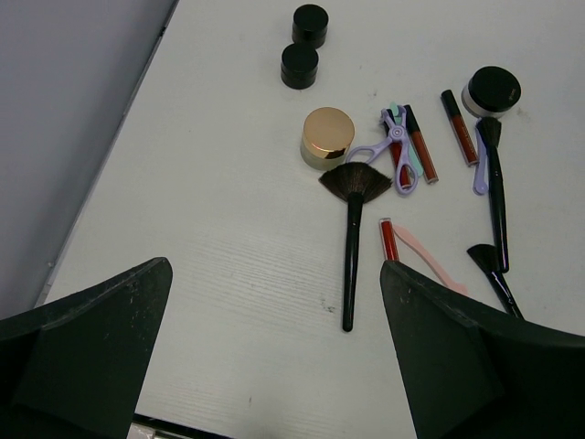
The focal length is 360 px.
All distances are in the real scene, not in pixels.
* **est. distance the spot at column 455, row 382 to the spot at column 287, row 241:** 0.31 m
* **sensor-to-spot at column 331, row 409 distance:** 0.34 m
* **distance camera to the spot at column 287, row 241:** 0.39 m
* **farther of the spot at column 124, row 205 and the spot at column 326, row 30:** the spot at column 326, row 30
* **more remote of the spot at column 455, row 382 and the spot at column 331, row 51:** the spot at column 331, row 51
